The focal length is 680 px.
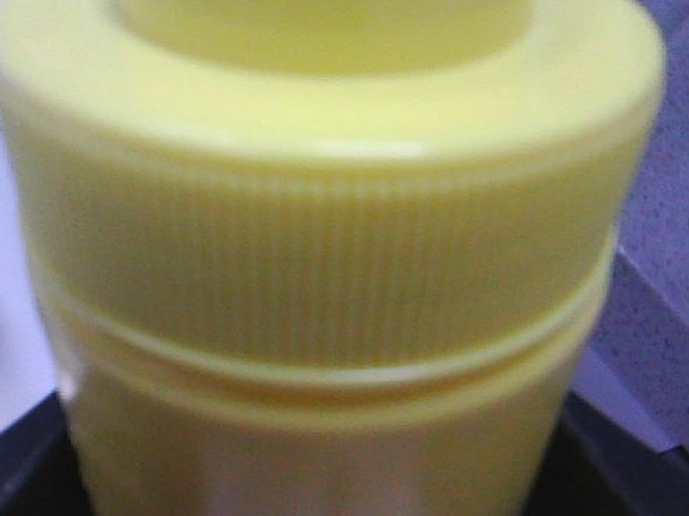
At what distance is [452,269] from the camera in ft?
0.168

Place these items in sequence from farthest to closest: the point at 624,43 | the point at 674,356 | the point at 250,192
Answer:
1. the point at 674,356
2. the point at 624,43
3. the point at 250,192

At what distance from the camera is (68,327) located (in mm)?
60

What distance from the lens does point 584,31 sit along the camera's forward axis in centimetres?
7.4

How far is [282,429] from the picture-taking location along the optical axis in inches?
2.24

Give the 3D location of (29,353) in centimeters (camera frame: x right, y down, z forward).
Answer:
(-9.7, 2.9, 20.7)

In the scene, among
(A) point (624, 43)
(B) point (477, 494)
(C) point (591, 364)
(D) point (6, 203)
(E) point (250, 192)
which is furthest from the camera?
(C) point (591, 364)

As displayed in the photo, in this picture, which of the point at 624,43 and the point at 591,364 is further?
the point at 591,364

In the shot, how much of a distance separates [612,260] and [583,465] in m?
0.241

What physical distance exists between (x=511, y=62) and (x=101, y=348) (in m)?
0.043

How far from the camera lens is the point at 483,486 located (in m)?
0.076

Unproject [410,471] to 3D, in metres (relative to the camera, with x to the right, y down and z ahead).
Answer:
(0.006, 0.019, 0.064)

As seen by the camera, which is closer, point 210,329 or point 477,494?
point 210,329

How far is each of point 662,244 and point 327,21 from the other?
0.298m

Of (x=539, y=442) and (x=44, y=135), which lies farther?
(x=539, y=442)

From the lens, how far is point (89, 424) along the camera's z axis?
0.068 meters

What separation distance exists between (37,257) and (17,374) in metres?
0.164

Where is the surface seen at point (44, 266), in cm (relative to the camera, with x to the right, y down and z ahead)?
(-2.6, 0.1, 5.8)

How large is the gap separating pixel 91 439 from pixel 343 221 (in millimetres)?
40

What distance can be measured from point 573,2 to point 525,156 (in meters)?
0.040

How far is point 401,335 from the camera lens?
54 mm

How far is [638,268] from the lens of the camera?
0.292m

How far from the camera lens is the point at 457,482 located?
0.068 meters
